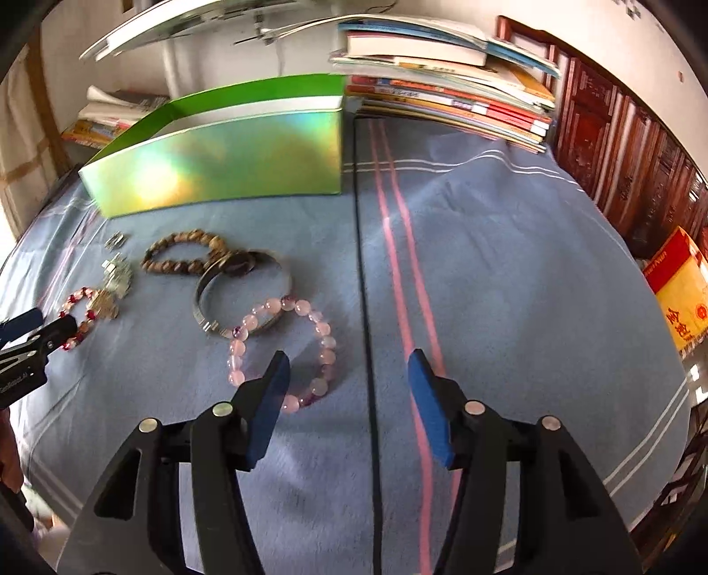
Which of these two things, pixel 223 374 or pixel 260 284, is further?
pixel 260 284

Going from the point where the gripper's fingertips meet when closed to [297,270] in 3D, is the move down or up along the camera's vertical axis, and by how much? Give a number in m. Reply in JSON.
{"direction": "up", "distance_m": 0.047}

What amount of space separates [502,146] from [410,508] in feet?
1.178

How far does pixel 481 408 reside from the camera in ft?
0.237

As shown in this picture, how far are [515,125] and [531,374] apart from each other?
349 mm

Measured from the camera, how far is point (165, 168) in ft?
0.577

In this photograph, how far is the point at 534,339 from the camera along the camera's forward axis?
13.3 centimetres

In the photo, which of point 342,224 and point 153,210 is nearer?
point 342,224

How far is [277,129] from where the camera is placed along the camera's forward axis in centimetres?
16.3

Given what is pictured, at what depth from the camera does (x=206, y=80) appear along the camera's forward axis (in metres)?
0.415

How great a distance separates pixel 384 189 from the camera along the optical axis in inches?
8.64

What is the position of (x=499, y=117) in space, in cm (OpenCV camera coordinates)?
(21.0, -23.8, 28.5)

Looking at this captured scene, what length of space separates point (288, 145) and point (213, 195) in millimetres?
84

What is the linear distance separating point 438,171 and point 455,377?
200mm

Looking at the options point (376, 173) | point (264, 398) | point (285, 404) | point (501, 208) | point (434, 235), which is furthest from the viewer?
point (376, 173)

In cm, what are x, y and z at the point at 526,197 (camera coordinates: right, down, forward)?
(17.6, -8.9, 22.0)

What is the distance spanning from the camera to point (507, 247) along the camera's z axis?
17.8cm

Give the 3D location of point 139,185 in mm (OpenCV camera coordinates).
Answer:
(-196, -95, 185)

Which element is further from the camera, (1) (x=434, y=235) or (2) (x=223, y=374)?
(1) (x=434, y=235)

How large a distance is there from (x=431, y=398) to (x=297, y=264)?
0.115 metres

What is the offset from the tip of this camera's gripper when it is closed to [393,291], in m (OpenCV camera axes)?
(0.023, -0.034, 0.024)

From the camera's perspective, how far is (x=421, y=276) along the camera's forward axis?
160 mm

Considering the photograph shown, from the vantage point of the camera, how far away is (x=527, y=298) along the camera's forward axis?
0.151 m

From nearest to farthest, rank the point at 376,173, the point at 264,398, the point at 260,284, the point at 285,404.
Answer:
the point at 264,398 < the point at 285,404 < the point at 260,284 < the point at 376,173

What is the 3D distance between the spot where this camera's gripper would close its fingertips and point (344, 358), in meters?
0.004

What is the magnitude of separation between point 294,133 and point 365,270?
0.109 meters

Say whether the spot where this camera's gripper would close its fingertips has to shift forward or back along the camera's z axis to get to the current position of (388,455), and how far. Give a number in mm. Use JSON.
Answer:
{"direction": "back", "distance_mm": 29}
